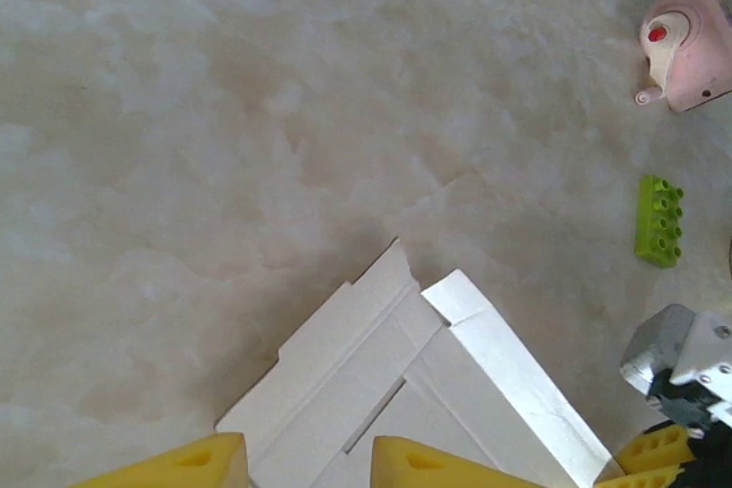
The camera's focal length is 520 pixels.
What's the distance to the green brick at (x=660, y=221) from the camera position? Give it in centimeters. Estimated at 36.5 centimeters.
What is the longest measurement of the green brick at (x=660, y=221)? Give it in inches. I'd guess 2.5 inches.
